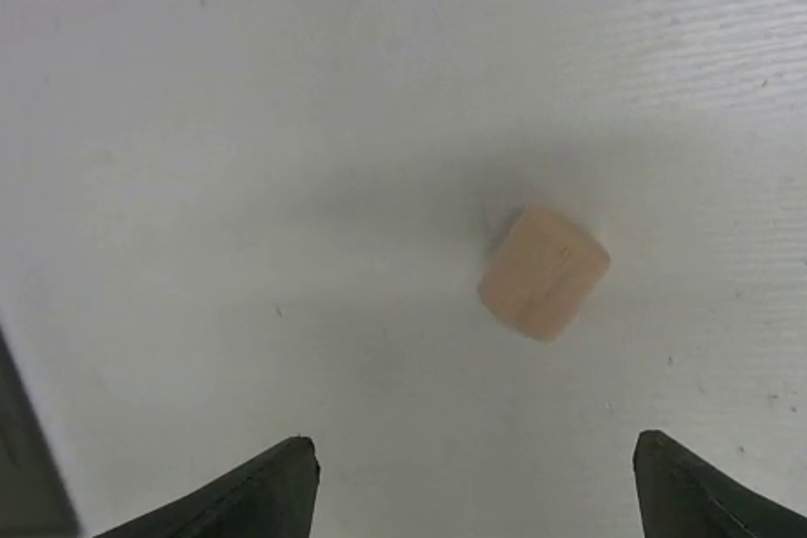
Q1. Estimate depth: the light-tan wood block near column 549, row 264.
A1. 20 centimetres

Q2. 6 centimetres of clearance, enough for the light-tan wood block near column 549, row 264?
A2. Yes

